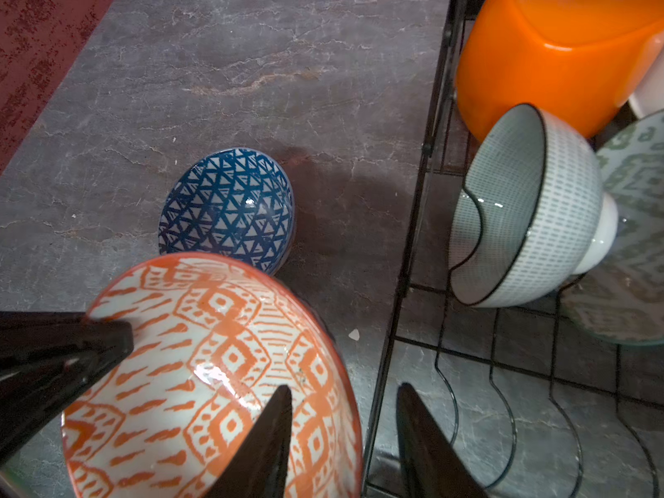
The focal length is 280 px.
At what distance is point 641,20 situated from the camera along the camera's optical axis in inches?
5.35

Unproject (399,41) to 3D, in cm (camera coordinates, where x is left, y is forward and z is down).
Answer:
(-7.2, 29.0, -20.7)

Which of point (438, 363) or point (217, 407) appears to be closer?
point (217, 407)

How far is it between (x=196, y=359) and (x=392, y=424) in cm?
14.9

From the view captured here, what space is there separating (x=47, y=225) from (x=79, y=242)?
0.06m

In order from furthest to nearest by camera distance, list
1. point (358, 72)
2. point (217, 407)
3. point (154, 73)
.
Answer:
point (154, 73)
point (358, 72)
point (217, 407)

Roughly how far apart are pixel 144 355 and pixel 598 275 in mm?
275

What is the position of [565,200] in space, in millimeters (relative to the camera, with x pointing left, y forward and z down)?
(-99, 115, -19)

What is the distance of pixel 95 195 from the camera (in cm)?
33.5

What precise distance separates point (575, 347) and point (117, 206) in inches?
17.72

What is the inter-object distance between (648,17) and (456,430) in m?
0.25

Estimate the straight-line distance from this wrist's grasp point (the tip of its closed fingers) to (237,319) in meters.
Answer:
0.07

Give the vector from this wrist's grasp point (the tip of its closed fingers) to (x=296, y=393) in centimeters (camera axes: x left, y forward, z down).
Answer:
(1.9, 4.9, 2.1)

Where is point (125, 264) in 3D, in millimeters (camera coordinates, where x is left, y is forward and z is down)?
(217, 302, 15)

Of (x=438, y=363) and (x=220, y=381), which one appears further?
(x=438, y=363)

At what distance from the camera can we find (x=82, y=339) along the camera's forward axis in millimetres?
104

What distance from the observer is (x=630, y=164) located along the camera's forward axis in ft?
0.56

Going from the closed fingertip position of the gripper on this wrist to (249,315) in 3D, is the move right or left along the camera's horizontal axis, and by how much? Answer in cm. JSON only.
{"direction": "left", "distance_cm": 4.3}

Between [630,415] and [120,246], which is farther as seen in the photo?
[120,246]

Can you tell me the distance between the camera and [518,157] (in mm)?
174

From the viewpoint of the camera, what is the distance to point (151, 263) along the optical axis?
0.10 meters

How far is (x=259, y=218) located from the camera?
0.873 ft

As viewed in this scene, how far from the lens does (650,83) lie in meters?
0.18

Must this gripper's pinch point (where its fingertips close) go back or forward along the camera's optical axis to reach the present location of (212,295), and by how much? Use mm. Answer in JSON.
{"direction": "forward", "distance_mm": 41}

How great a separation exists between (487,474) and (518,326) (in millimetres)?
97

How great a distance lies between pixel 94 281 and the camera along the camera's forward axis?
0.30 m

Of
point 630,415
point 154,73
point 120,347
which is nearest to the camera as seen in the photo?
point 120,347
